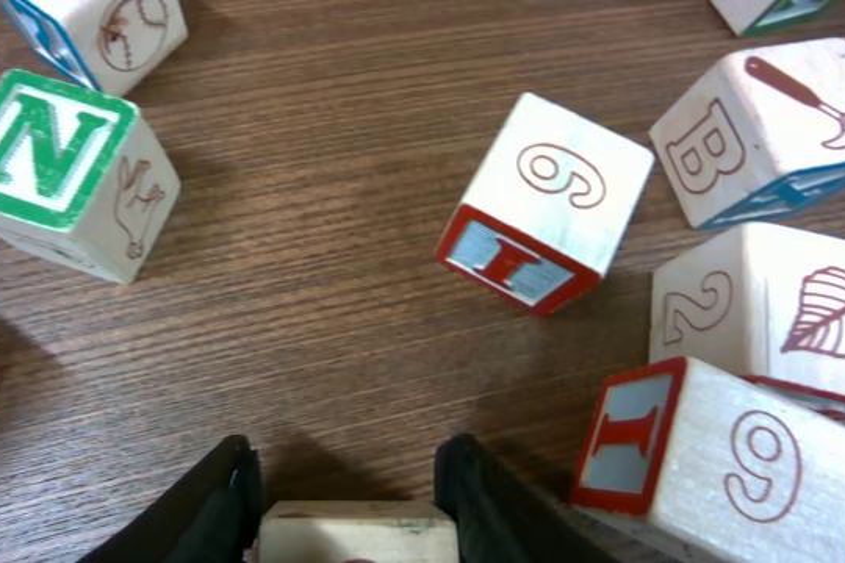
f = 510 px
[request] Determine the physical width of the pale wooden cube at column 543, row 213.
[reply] 2.9 cm
